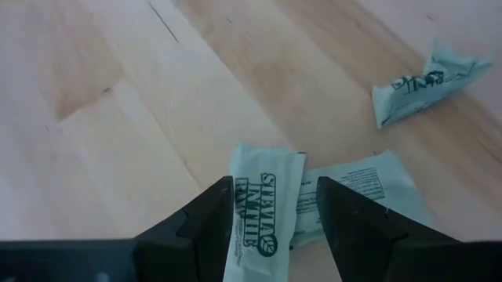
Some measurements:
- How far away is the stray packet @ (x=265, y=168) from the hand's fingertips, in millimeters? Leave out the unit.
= 9
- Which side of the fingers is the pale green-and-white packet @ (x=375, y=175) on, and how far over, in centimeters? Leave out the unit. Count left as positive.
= -4.1
